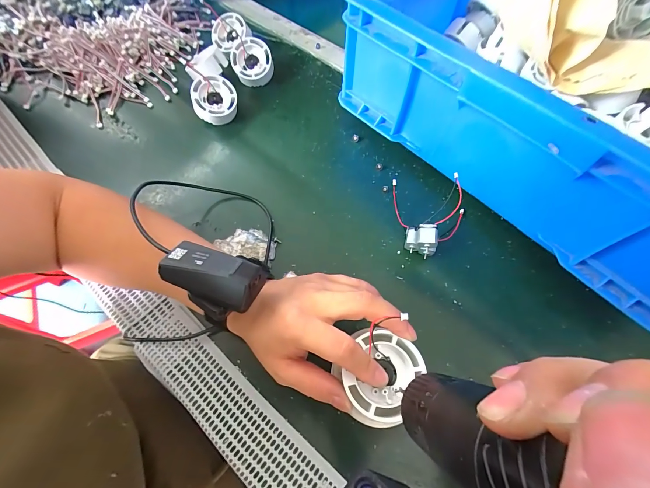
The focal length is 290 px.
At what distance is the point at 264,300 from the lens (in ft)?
0.732

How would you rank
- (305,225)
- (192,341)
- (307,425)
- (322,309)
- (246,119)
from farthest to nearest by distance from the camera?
(246,119) > (305,225) > (192,341) > (307,425) > (322,309)

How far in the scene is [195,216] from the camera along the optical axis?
0.335 meters

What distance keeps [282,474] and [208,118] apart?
1.284 feet

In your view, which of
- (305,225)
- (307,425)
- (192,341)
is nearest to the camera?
(307,425)

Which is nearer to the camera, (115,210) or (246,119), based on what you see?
(115,210)

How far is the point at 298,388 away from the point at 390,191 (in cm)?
23.4

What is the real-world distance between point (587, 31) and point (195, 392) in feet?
1.454

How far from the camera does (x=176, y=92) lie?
0.409 metres

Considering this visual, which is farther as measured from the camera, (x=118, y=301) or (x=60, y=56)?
(x=60, y=56)

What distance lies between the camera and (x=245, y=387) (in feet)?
0.853

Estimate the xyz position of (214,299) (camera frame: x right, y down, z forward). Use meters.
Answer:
(-0.076, 0.038, 0.199)

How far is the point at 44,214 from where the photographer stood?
0.786 ft

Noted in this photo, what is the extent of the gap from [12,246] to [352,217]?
295 millimetres

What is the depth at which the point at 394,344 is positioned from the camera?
0.645ft

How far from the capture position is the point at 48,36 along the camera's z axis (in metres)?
0.429

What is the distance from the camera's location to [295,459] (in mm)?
238

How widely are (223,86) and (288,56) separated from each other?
0.431 feet

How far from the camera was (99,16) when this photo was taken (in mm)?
459

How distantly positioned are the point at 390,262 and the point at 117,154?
37.6 centimetres

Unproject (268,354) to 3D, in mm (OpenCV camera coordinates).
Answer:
(-39, 77, 203)

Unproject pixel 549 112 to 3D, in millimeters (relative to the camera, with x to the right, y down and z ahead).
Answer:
(154, -90, 200)

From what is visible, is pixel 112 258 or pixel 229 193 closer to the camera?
pixel 112 258
